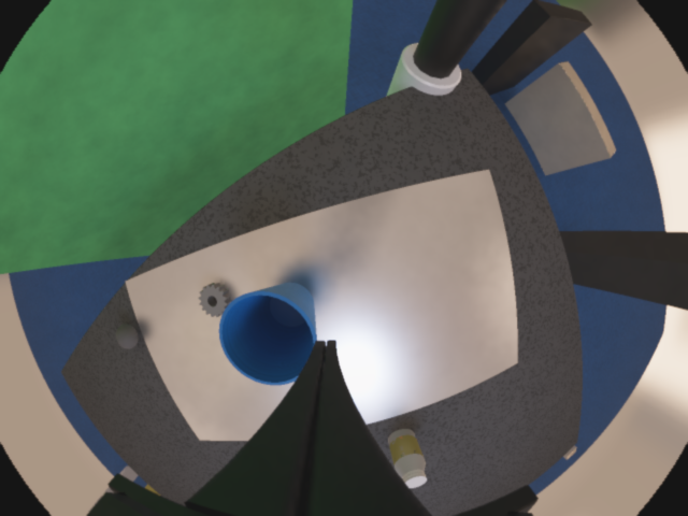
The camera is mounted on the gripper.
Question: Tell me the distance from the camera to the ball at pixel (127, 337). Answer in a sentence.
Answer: The camera is separated from the ball at pixel (127, 337) by 248 mm.

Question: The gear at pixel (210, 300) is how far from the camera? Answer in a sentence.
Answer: The image puts the gear at pixel (210, 300) at a depth of 268 mm.

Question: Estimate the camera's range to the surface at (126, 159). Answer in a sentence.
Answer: From the lens, the surface at (126, 159) is about 404 mm away.

